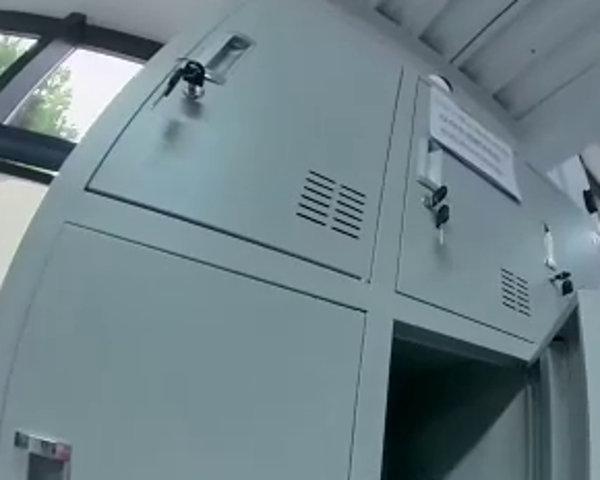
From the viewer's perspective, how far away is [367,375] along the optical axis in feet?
0.837

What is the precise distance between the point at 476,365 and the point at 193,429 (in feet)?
1.496

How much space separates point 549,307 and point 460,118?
0.371 meters

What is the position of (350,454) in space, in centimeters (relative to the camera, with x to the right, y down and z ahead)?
(3.1, 17.2, 21.6)

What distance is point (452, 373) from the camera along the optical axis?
0.492 m

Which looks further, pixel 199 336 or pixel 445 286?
pixel 445 286

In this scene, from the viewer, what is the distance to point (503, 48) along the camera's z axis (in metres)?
1.288

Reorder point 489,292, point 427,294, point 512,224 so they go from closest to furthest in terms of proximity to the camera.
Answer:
point 427,294 → point 489,292 → point 512,224

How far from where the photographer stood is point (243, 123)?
0.345 meters

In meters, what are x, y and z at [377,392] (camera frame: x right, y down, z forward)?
(0.063, 0.133, 0.250)

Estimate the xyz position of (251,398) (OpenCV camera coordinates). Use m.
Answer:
(-0.042, 0.114, 0.223)

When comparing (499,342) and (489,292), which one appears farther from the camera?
(489,292)

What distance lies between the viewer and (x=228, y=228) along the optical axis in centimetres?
28.5

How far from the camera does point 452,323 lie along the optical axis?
31.0 cm

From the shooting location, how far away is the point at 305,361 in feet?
0.813

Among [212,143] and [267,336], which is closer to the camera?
[267,336]

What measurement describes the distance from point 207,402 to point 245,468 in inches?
2.16

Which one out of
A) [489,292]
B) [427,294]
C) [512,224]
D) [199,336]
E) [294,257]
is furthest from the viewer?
[512,224]

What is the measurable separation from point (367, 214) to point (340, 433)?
0.224m

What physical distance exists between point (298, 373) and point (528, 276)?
15.63 inches

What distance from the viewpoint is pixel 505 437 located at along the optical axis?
0.327m

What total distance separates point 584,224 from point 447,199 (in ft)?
1.783

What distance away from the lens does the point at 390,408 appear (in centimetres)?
63.7
